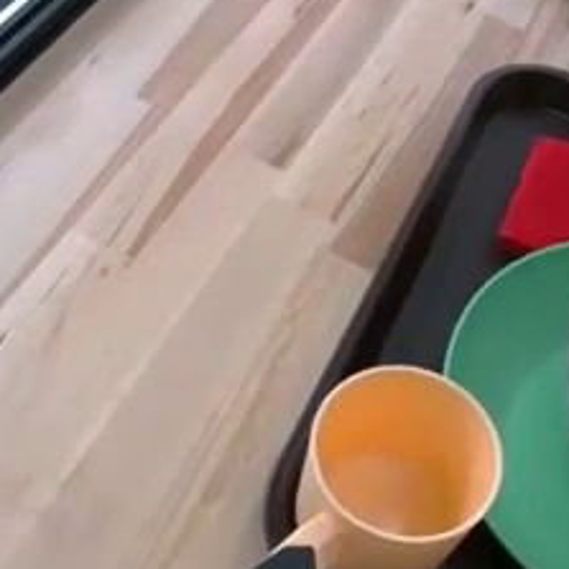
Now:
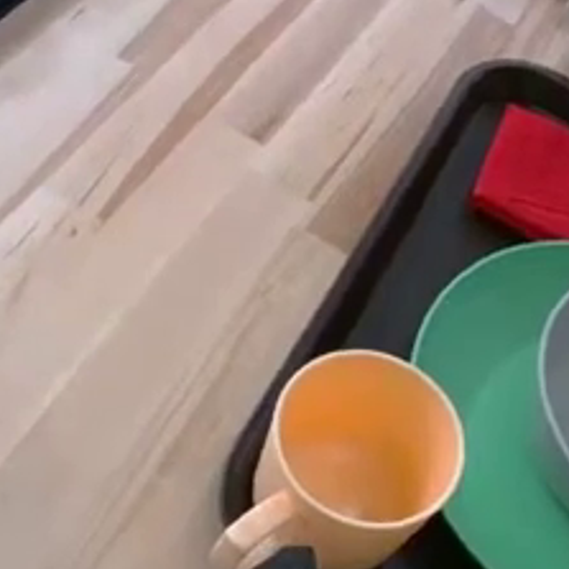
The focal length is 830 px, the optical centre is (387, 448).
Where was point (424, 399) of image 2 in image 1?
[459, 410]
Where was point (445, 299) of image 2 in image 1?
[474, 308]
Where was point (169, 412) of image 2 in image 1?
[209, 441]
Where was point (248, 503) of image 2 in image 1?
[292, 526]
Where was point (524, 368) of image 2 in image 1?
[558, 371]
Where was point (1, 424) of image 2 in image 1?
[47, 465]
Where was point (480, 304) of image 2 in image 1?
[510, 311]
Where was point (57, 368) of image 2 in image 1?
[97, 406]
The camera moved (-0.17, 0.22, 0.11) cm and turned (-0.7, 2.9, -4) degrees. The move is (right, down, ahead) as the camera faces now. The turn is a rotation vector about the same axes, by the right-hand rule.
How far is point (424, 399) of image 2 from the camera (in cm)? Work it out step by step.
Match in image 1: (459, 410)
Lens distortion: small
Corrected for the turn = (459, 410) rotated by (0.7, -2.9, 4) degrees = (420, 404)
Disparity in y = 404 - 399 = 5 px, too small to triangulate
Depth ~ 38.6 cm
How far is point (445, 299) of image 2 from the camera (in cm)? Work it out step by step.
Match in image 1: (474, 308)
Lens distortion: small
Corrected for the turn = (474, 308) rotated by (0.7, -2.9, 4) degrees = (442, 303)
Disparity in y = 303 - 299 = 4 px, too small to triangulate
Depth ~ 47.3 cm
